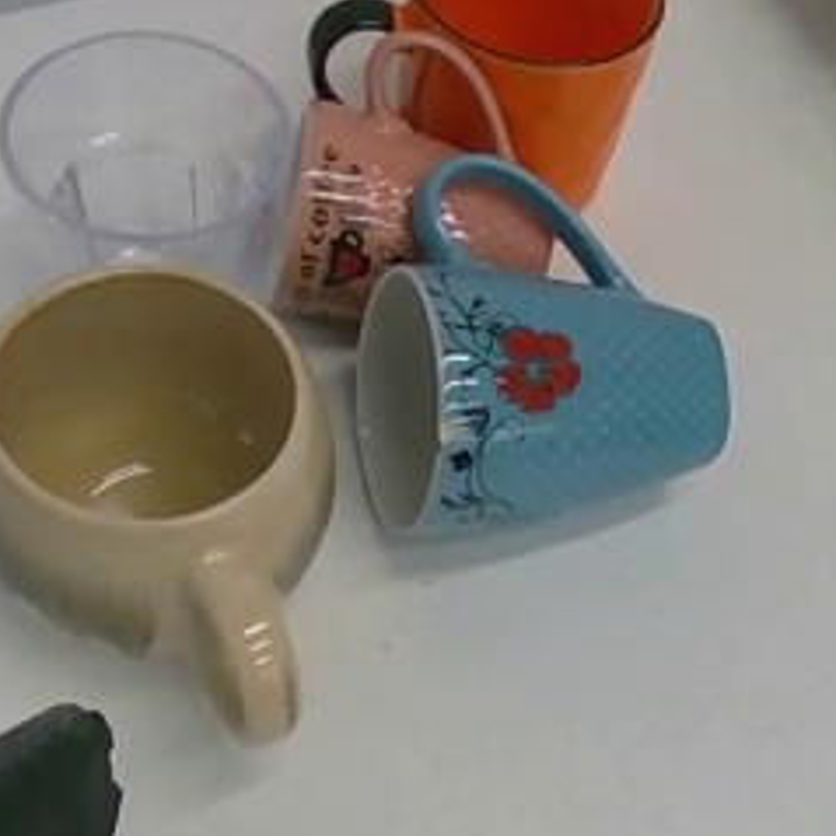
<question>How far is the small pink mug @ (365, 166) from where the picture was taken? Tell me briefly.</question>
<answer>About 433 mm.</answer>
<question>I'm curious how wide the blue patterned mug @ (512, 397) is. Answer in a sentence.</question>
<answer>I'd put it at 104 mm.</answer>
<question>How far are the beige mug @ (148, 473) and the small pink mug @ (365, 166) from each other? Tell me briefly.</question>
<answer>About 118 mm, straight-line.</answer>
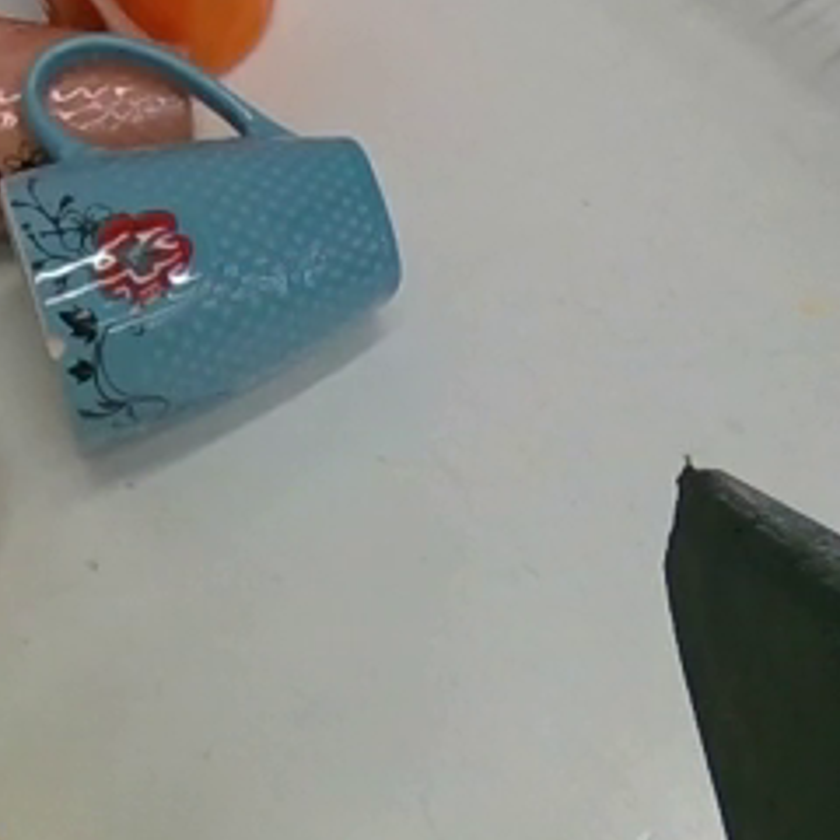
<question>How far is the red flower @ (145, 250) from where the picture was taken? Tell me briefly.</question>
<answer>About 368 mm.</answer>
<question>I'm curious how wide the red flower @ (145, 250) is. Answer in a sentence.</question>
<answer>I'd put it at 25 mm.</answer>
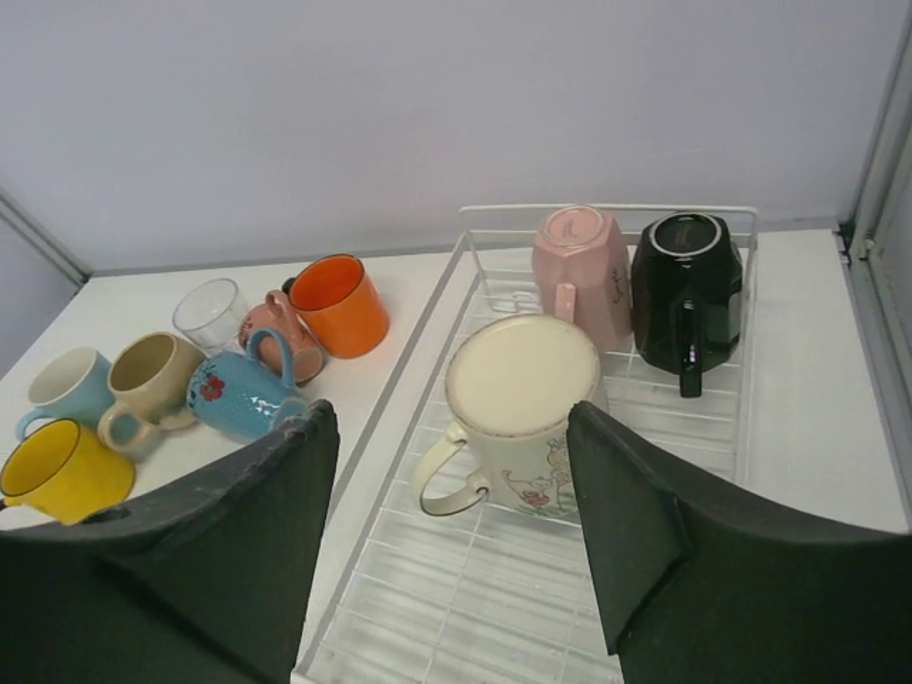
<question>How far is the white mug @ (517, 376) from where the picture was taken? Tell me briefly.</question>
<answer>About 352 mm.</answer>
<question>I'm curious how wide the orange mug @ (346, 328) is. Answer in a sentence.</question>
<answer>I'd put it at 82 mm.</answer>
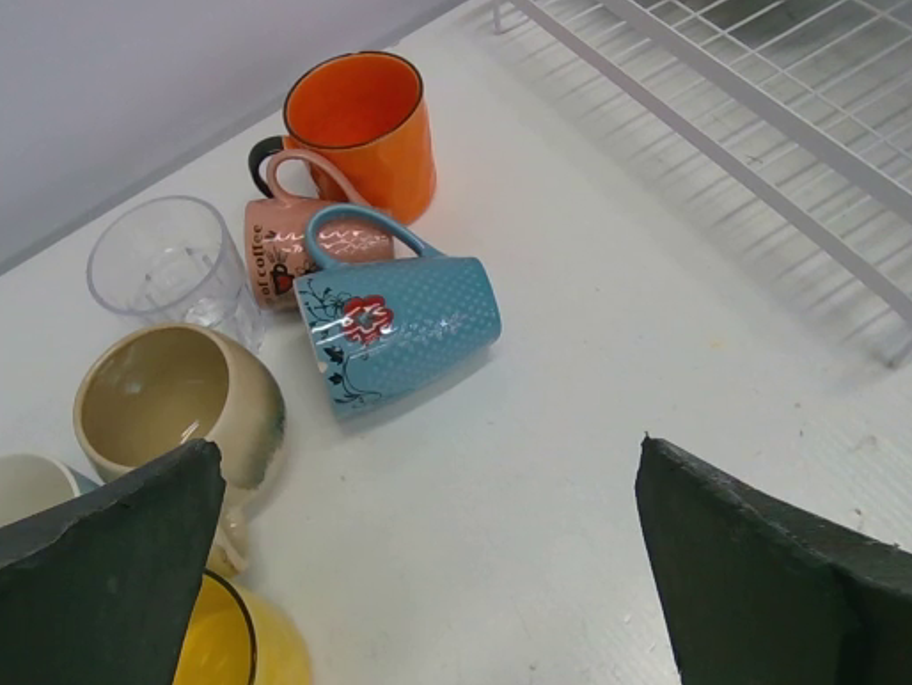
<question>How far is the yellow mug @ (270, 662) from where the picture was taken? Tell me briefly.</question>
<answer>About 293 mm.</answer>
